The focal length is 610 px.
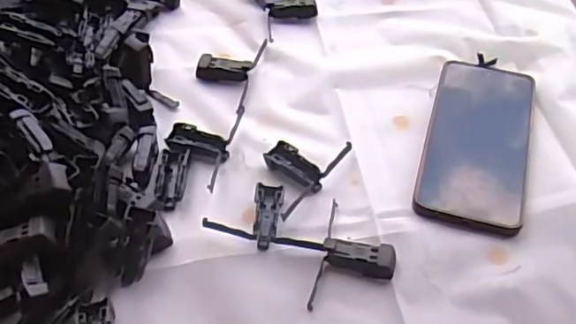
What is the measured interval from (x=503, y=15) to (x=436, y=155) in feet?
0.65

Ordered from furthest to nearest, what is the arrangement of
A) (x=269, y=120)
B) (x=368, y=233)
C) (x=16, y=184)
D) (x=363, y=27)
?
(x=363, y=27) → (x=269, y=120) → (x=368, y=233) → (x=16, y=184)

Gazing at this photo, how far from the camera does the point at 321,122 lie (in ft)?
1.61

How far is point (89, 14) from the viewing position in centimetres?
53.8

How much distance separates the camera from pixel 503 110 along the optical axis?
1.575 ft

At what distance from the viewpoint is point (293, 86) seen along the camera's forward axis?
1.683 feet

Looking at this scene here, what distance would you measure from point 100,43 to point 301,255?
246mm

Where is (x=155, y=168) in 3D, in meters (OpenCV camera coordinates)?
(-0.099, 0.005, 0.453)

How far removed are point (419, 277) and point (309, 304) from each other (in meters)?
0.07

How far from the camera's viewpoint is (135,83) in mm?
508

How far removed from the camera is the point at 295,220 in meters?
0.43

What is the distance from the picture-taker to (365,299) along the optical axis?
0.39 metres

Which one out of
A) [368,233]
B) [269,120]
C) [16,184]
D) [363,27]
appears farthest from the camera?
[363,27]

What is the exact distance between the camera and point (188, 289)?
1.301 ft

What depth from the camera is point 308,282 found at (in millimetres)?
396

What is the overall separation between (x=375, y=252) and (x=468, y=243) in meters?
0.07

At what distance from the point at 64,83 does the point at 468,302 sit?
1.092 ft

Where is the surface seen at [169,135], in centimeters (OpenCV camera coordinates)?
(-9.3, -2.1, 47.5)

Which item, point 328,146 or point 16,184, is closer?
point 16,184

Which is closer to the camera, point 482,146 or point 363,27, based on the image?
point 482,146

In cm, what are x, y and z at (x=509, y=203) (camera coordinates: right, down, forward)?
(15.7, 2.9, 42.7)

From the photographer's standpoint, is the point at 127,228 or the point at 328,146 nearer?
the point at 127,228

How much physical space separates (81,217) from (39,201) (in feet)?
0.10
